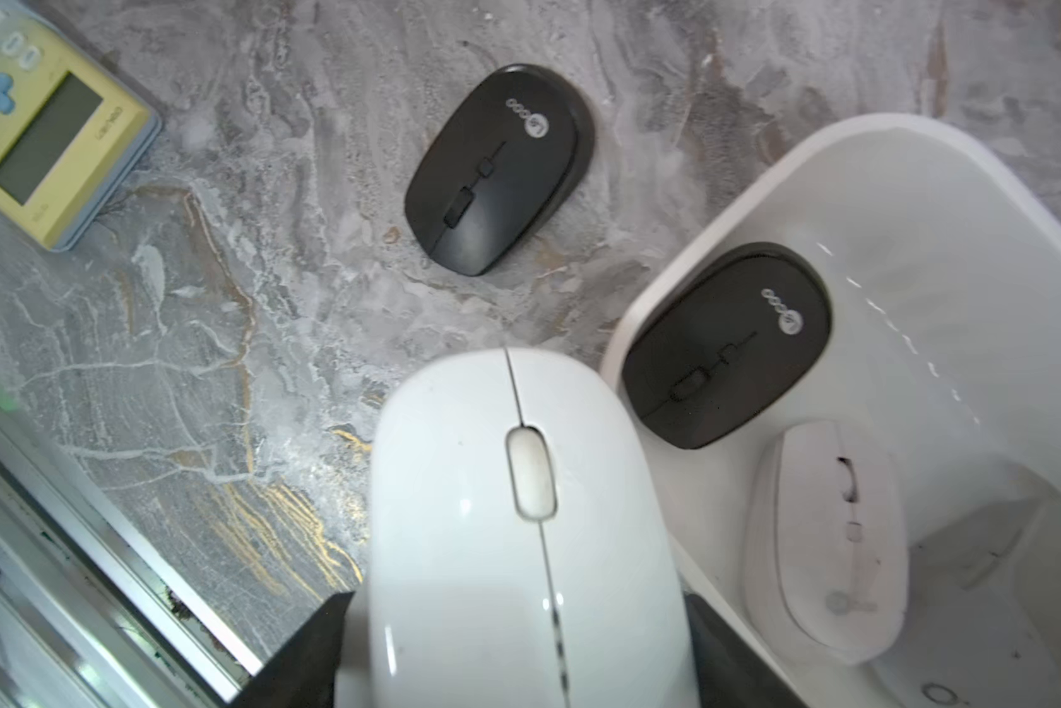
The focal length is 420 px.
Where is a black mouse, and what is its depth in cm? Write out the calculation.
Pixel: (503, 167)
Opposite edges: (445, 124), (552, 214)
Span in the image = √((552 - 445)² + (214 - 124)²) = 140 px
Real span ≈ 6.0 cm
Depth = focal length × real span / span in the image = 420 × 6.0 / 140 = 18.0 cm
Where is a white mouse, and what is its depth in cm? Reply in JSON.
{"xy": [827, 548], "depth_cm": 17.1}
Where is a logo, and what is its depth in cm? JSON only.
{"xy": [533, 119], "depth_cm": 18.4}
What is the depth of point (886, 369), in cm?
20.7
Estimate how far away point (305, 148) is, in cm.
21.3
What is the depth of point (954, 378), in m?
0.205
